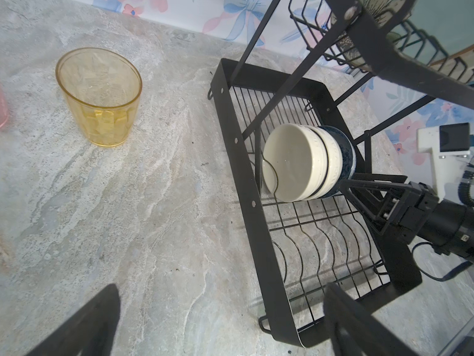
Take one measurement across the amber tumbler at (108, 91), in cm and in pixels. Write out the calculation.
True size ≈ 8.4 cm
Endpoints: (69, 109), (141, 78)
Size in pixels = √((141 − 69)² + (109 − 78)²) = 78 px
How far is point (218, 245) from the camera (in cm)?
29.8
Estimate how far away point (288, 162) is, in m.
0.332
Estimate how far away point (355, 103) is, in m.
0.679
